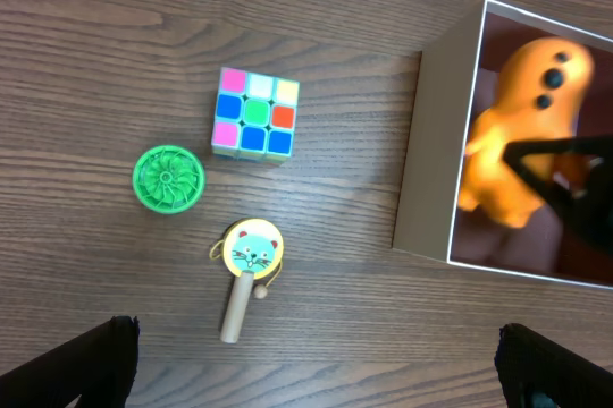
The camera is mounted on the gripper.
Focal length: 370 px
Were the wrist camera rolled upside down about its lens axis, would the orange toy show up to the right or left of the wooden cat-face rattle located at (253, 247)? Left
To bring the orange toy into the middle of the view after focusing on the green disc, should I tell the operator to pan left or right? Right
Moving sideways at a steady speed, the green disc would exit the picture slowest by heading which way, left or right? Right
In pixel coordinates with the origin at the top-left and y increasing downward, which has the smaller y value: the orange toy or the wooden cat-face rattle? The orange toy
